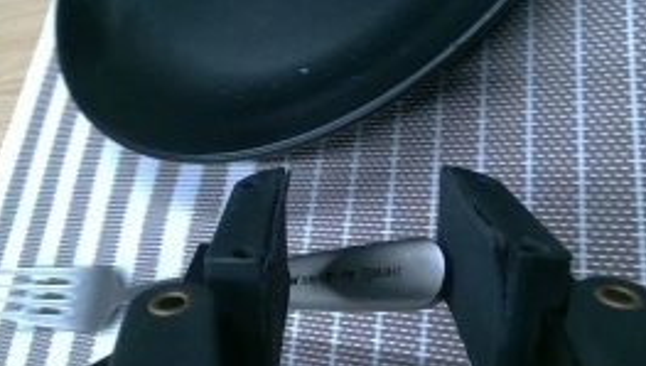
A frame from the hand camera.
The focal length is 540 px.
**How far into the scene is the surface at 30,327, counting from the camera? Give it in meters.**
Roughly 0.207 m from the viewpoint.

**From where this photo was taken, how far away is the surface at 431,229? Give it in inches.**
5.9 in, roughly.

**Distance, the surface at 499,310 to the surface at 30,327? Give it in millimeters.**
It's about 195 mm.

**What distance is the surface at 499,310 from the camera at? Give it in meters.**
Somewhere near 0.076 m.

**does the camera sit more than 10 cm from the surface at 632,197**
yes

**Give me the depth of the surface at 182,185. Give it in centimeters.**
It's about 19.6 cm away.

